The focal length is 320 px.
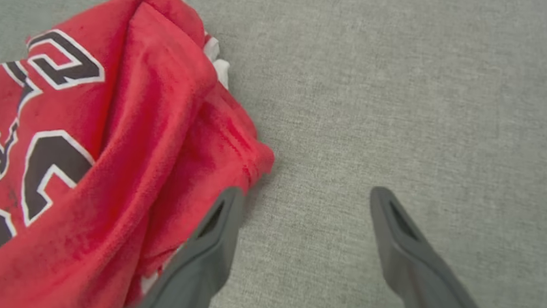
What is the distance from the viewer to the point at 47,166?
0.147 metres

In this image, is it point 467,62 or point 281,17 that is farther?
point 281,17

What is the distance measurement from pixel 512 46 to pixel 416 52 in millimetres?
63

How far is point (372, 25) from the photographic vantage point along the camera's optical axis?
0.215m

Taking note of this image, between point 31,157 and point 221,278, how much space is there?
118 millimetres

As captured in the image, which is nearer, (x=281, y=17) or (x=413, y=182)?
(x=413, y=182)

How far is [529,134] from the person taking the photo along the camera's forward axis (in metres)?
0.167

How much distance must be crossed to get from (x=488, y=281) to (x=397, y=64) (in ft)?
0.437

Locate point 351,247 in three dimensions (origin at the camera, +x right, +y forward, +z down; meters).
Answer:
(0.039, 0.156, 0.047)

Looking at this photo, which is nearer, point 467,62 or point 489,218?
point 489,218

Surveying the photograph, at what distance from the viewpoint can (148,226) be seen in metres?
0.153

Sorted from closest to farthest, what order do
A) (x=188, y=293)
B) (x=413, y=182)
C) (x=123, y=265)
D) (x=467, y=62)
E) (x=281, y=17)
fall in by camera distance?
1. (x=188, y=293)
2. (x=123, y=265)
3. (x=413, y=182)
4. (x=467, y=62)
5. (x=281, y=17)

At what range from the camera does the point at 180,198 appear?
0.512 ft

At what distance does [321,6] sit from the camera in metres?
0.230

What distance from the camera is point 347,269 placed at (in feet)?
0.501

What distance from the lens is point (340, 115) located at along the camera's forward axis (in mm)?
187

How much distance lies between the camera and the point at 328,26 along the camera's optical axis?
220mm

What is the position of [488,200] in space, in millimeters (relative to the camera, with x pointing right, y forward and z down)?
(112, 155, 24)

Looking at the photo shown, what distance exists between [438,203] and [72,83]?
18.8 centimetres

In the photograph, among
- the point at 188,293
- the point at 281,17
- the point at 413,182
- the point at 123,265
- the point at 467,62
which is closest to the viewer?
the point at 188,293

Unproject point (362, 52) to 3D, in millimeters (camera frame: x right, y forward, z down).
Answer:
(58, 206, -65)

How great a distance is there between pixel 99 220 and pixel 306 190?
0.097 metres

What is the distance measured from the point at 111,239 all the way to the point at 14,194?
61mm
